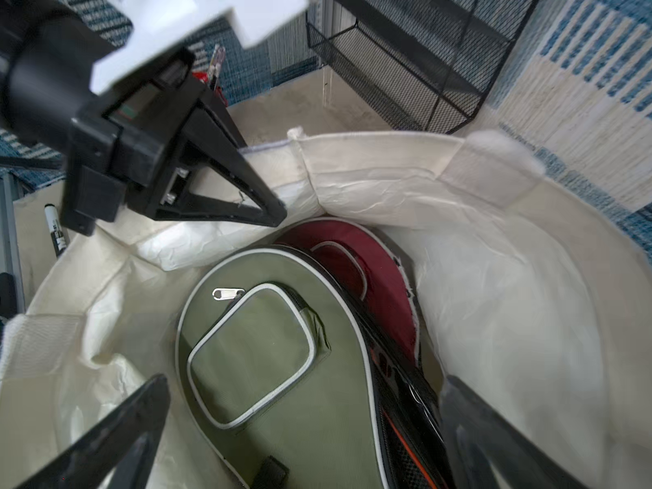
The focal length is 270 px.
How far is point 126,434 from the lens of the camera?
0.068 meters

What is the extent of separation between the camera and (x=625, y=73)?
0.328 m

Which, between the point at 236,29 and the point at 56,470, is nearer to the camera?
the point at 56,470

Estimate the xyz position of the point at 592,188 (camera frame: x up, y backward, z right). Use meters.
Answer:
(0.071, -0.401, 0.361)

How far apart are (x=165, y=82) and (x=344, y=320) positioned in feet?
0.639

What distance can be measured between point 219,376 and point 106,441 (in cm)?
22.9

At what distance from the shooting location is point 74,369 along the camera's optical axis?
183 millimetres

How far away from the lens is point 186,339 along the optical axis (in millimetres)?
273

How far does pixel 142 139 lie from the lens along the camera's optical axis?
0.108 metres

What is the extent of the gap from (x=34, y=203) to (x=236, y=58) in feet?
1.556

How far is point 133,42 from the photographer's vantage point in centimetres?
10.3

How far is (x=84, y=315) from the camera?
179mm

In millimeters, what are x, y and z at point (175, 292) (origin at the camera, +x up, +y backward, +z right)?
(-41, -245, -140)

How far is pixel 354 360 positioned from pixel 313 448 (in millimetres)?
87

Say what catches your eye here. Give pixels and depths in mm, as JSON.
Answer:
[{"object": "olive green fabric case", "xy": [256, 360], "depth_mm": 262}]

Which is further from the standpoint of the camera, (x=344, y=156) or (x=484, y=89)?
(x=484, y=89)

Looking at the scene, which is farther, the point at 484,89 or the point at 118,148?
the point at 484,89

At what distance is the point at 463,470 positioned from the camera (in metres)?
0.086
